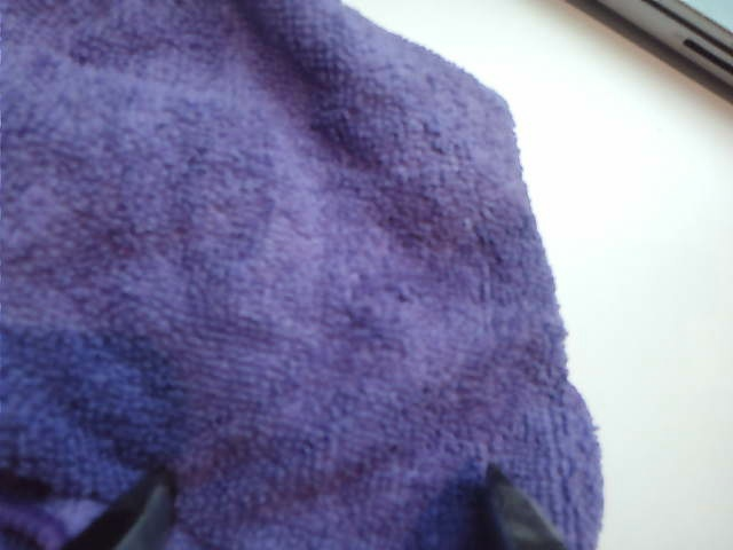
> If the laptop at (695, 28) is towed to the right on screen, is it being pulled toward the purple rag at (278, 287)?
no
> Which side of the purple rag at (278, 287), right or left in the camera view, faces away from the laptop at (695, 28)?
left
